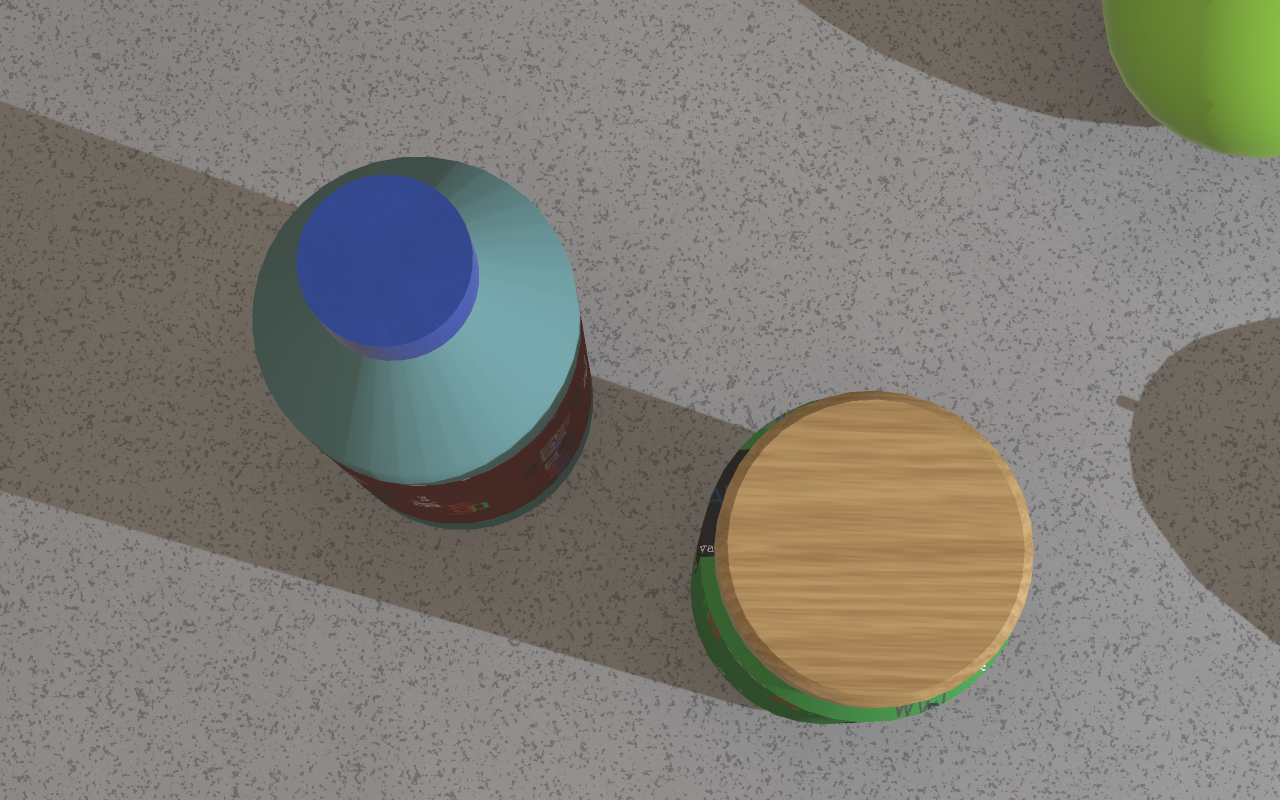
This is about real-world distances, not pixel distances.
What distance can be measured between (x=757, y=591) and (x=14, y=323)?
0.223 m

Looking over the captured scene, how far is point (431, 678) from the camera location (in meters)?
0.477

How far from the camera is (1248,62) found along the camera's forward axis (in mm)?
440

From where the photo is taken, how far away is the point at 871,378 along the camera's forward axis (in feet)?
1.603

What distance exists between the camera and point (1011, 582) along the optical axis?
1.190 feet

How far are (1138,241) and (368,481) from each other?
204 millimetres

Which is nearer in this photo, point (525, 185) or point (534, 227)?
point (534, 227)

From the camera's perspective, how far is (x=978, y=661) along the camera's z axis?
1.185 ft

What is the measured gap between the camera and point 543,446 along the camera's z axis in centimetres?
41.5

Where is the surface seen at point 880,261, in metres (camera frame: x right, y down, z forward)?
(0.059, -0.034, 0.493)

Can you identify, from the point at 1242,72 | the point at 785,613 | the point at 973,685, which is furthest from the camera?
the point at 973,685

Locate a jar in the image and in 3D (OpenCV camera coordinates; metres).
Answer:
(861,560), at (0.040, 0.029, 0.364)

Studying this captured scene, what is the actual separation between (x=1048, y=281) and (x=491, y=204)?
17.1 cm

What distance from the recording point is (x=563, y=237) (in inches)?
19.48

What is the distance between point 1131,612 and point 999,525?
0.423ft

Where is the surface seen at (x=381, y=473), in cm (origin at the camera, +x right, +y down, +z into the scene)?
(-4.9, 1.4, 38.3)

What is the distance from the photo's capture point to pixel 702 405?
0.488 metres

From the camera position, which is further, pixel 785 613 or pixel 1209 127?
pixel 1209 127
